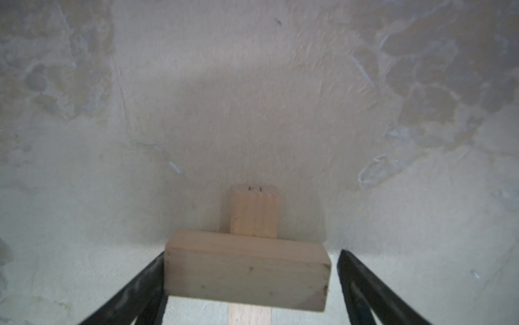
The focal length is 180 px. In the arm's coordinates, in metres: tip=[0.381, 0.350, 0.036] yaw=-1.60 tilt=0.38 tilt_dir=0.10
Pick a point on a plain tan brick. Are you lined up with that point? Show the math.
Plain tan brick: at (246, 270)
Going straight down, the gripper lands at: (254, 264)
Error right in the picture ≈ -0.003 m
Error up in the picture ≈ 0.007 m (measured in the arm's xy plane; from this camera angle, the point appears below the landing spot)
Picture right, in the arm's axes = (cos(yaw), sin(yaw)) = (cos(-1.60), sin(-1.60)) = (-0.029, -1.000)
Picture up, in the arm's axes = (-sin(yaw), cos(yaw)) = (1.000, -0.029)
Move = error right × picture right + error up × picture up = -0.003 × (-0.029, -1.000) + 0.007 × (1.000, -0.029) = (0.007, 0.003) m
Goal = tip + move = (0.381, 0.350) + (0.007, 0.003) = (0.388, 0.353) m
Distance to move = √(0.007² + 0.003²) = 0.008 m
Lined up (within 0.02 m)? 0.008 < 0.02, so yes
